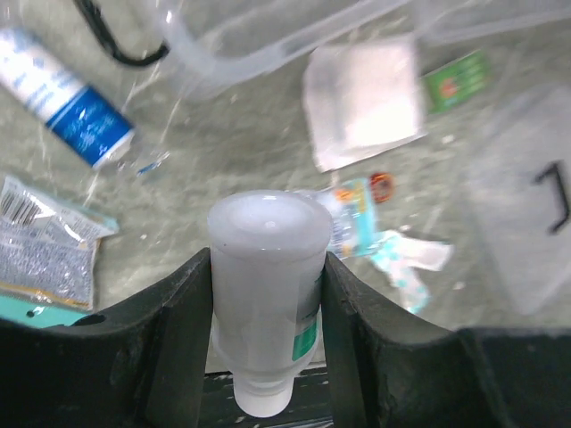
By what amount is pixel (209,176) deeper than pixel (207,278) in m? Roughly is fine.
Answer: Depth difference is 0.14 m.
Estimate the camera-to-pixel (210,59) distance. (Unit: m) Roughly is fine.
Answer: Looks like 0.25 m.
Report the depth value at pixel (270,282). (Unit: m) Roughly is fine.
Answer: Close to 0.11 m.
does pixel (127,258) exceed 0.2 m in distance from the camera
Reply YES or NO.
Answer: YES.
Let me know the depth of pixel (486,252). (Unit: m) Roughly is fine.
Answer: Depth: 0.38 m.
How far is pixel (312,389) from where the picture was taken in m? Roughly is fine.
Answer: 0.33 m, roughly.
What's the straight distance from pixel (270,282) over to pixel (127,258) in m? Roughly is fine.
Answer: Best guess: 0.18 m.
